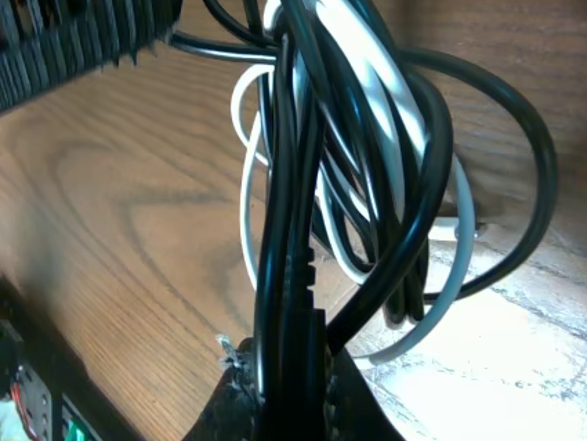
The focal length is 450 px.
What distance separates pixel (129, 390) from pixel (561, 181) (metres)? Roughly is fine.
The 3D distance between pixel (129, 390) and pixel (561, 181) comes to 0.30m.
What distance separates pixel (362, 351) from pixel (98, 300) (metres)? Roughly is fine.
The 3D distance between pixel (362, 351) and pixel (98, 300) comes to 0.23m.
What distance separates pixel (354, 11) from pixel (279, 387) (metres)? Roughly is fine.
The 3D distance between pixel (354, 11) and pixel (279, 387) comes to 0.07m.
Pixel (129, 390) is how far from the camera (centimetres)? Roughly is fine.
The estimated depth of pixel (129, 390) from the camera is 32cm.
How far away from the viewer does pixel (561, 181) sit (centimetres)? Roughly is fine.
Along the camera's viewing axis, pixel (561, 181) is 13cm out.
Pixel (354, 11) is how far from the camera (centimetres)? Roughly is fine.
The estimated depth of pixel (354, 11) from the camera is 9cm.
